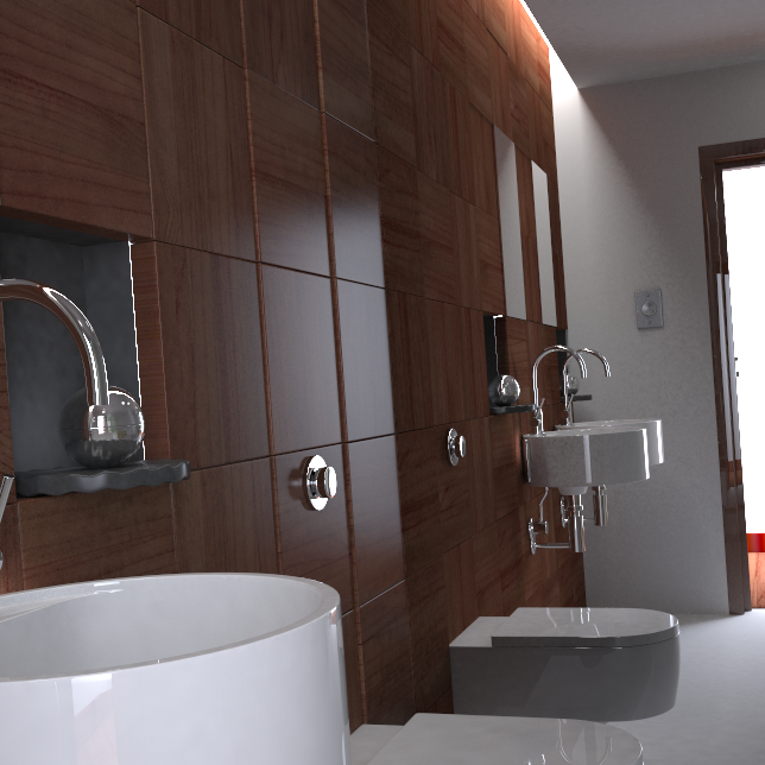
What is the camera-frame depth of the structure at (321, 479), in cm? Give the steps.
Edge pixels: (317, 454), (322, 510)
Real span across the view: about 9.9 cm
Span in the image = sqrt((322 - 317)^2 + (510 - 454)^2) = 56 px
Focal length: about 1050 px
Distance from the camera = focal length * real span / span in the image = 1050 * 9.9 / 56 = 185.6 cm
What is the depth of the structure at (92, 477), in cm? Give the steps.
Edge pixels: (15, 485), (189, 470)
Real span across the view: about 21.2 cm
Span in the image = sqrt((189 - 15)^2 + (485 - 470)^2) = 175 px
Distance from the camera = focal length * real span / span in the image = 1050 * 21.2 / 175 = 127.2 cm
